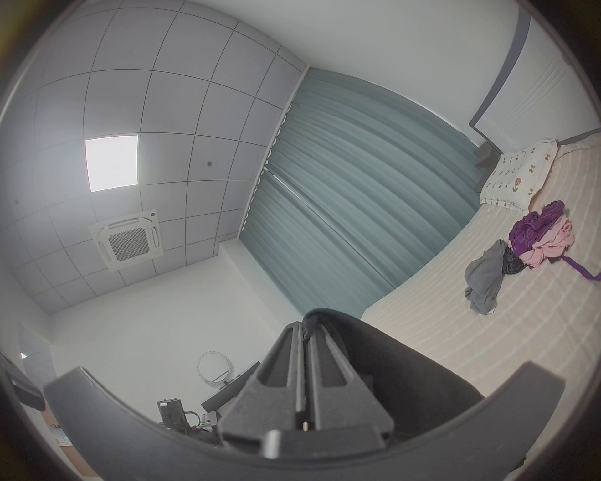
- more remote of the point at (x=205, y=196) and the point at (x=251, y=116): The point at (x=205, y=196)
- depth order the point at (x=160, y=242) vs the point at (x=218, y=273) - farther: The point at (x=218, y=273)
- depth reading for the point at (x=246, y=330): 2.5 m
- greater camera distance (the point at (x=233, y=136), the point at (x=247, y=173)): The point at (x=247, y=173)
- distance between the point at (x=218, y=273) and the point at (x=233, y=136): 2.5 m
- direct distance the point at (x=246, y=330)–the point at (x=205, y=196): 2.3 m
